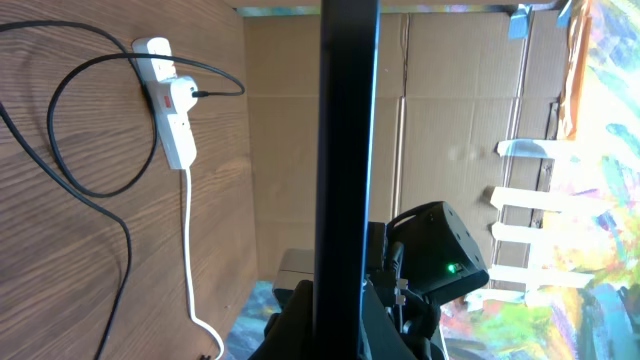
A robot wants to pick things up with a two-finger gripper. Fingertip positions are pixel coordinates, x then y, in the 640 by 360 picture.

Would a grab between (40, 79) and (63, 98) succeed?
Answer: Yes

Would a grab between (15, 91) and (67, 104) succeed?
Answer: Yes

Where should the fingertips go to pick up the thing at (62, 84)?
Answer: [[36, 87], [64, 93]]

